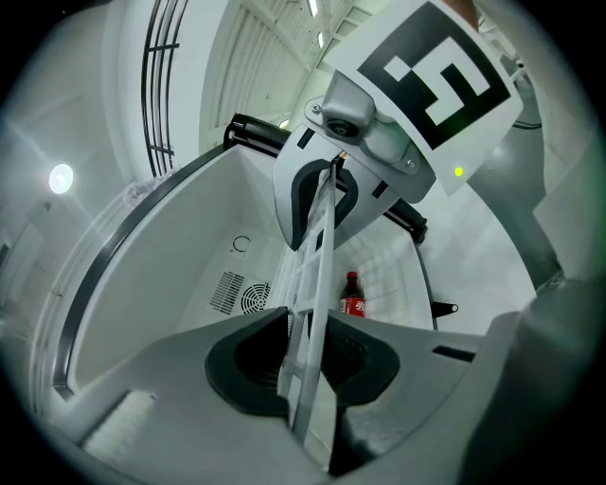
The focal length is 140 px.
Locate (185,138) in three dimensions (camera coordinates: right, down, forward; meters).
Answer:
(-1.582, -1.412, 1.365)

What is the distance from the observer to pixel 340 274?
1.310ft

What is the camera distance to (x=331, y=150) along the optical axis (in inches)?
3.49

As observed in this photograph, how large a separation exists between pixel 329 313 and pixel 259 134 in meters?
0.277

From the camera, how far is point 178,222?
5.62 inches

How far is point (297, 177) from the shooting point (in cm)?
10.8

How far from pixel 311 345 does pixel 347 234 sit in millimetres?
90

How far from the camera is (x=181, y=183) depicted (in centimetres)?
13.1

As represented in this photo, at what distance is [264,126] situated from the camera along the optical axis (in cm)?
20.4

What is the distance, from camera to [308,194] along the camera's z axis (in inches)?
5.10

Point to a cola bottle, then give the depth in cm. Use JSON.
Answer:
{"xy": [352, 296], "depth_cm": 32.8}

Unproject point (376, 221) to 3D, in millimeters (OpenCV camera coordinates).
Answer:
(160, -44, 281)

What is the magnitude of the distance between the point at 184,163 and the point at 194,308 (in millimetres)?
2502

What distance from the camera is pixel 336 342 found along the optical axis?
0.066 m

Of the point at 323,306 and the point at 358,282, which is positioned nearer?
the point at 323,306

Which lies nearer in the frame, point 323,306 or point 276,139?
point 323,306

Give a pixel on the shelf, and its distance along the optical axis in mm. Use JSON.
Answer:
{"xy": [320, 276], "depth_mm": 96}

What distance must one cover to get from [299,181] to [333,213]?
0.039m

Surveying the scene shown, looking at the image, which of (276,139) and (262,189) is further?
(262,189)
